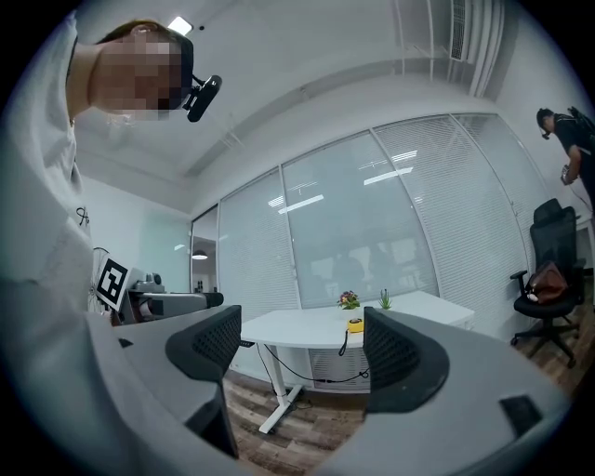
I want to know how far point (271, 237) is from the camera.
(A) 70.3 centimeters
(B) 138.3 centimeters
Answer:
B
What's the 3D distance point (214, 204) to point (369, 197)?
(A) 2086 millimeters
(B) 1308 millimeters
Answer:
A
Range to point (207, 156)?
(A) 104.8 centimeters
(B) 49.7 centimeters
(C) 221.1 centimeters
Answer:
C
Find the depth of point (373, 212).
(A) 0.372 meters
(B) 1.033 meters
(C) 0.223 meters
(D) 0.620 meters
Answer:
B
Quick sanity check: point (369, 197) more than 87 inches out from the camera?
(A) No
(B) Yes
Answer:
A
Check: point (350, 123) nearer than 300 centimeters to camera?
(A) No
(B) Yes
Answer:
B
